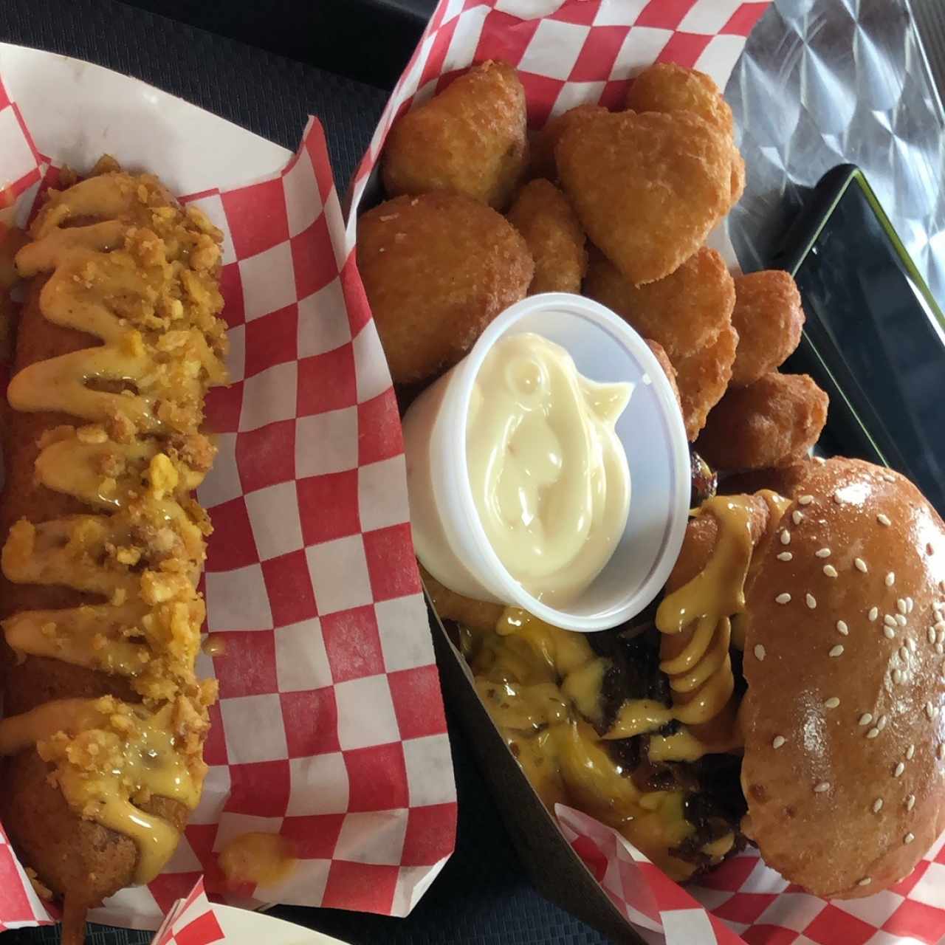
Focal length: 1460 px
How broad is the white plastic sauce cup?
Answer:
6.3 cm.
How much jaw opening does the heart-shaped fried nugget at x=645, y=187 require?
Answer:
3.7 cm.
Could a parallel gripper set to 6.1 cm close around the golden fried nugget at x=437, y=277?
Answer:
Yes.
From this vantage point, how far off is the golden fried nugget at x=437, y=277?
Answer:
29.1 cm.
